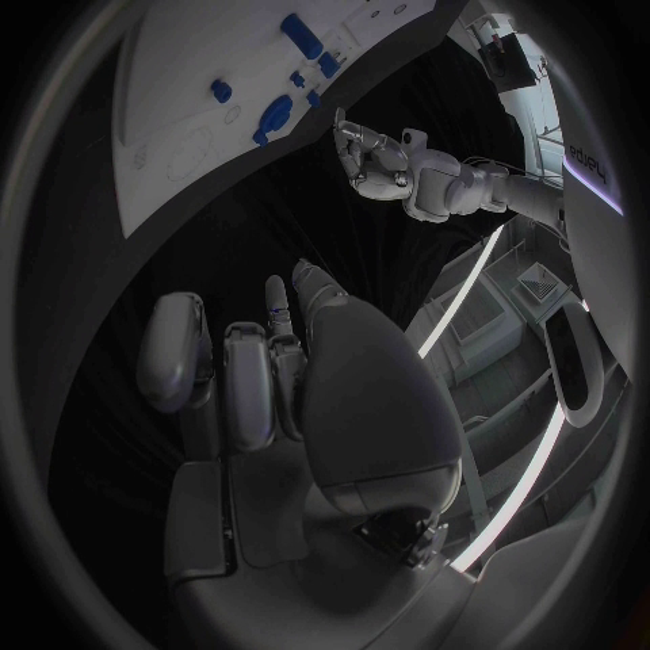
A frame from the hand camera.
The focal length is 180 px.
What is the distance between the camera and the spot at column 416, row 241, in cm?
Looks like 94.4 centimetres.
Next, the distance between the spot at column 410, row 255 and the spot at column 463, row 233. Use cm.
The distance is about 55.3 centimetres.
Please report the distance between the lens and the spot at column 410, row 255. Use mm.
Estimated at 962 millimetres.
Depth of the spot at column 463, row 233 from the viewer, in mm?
1017 millimetres from the camera.
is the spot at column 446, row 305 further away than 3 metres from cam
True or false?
False
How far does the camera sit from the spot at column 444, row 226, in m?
Approximately 0.998 metres.
